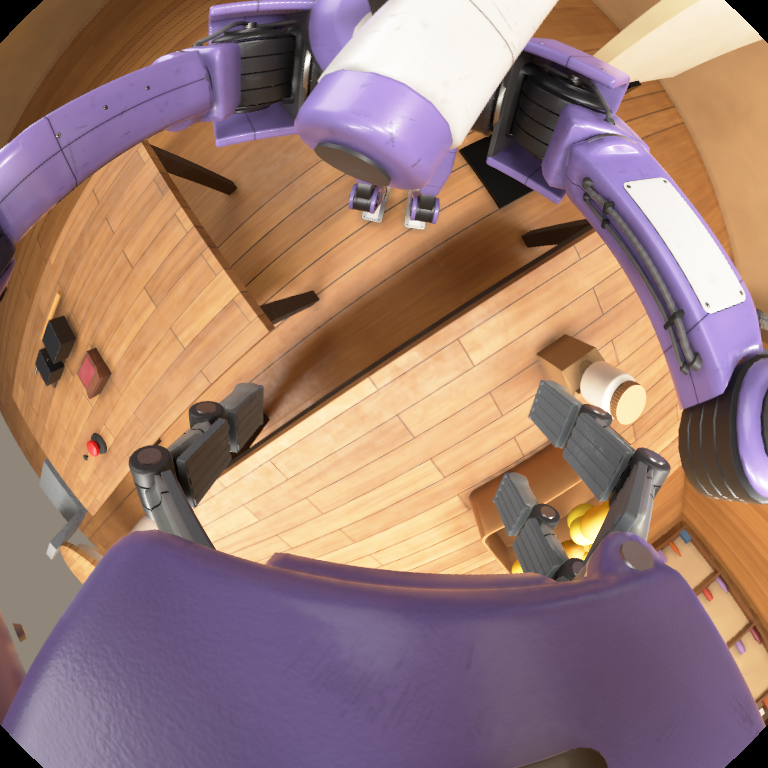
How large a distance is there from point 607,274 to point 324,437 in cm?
85.5

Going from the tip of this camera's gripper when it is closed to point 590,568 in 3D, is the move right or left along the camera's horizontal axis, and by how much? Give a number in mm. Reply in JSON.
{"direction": "right", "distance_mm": 29}

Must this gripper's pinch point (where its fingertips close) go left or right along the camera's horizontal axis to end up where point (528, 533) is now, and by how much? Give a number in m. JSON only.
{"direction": "right", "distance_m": 0.060}

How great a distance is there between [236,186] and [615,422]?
6.370ft

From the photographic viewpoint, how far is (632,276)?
0.612ft

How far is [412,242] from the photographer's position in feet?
4.522

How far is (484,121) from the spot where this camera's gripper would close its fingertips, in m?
0.352

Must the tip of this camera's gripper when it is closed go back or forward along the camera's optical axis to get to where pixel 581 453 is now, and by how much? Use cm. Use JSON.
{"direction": "back", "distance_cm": 5.0}

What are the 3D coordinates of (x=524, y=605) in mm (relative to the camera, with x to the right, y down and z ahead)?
(16, 25, 26)

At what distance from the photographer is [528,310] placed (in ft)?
2.158

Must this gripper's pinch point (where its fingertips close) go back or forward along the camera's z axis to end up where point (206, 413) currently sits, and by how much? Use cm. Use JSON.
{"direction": "back", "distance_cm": 4.2}

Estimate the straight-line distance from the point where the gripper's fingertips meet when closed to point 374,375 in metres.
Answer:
0.578

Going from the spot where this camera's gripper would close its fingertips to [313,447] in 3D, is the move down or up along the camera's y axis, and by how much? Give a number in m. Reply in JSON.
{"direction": "down", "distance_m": 0.148}

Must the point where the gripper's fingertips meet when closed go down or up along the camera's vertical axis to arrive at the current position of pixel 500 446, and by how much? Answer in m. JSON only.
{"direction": "down", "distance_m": 0.149}

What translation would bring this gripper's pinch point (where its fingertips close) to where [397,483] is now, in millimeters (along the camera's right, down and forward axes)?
(33, 257, 687)

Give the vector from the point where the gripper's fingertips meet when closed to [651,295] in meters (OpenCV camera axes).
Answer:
(0.200, -0.089, 0.022)

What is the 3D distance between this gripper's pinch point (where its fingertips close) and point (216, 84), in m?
0.335

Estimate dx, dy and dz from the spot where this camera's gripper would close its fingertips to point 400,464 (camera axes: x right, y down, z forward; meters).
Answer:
(0.039, 0.195, 0.664)

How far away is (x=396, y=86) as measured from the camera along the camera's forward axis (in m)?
0.085

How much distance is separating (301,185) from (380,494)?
1423 millimetres
